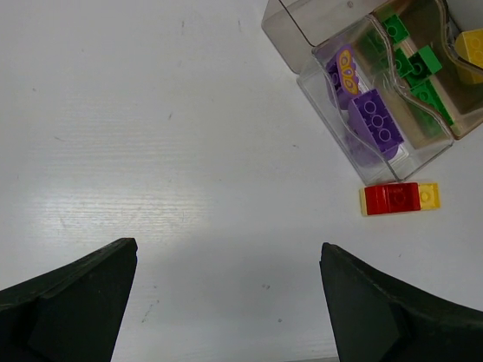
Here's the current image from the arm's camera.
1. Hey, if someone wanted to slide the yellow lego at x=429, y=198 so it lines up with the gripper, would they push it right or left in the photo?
Left
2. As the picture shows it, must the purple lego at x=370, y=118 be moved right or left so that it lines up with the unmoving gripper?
Left
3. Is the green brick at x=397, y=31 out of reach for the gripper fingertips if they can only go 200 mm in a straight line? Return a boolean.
True
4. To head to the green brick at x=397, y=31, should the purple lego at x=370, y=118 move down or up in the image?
Up
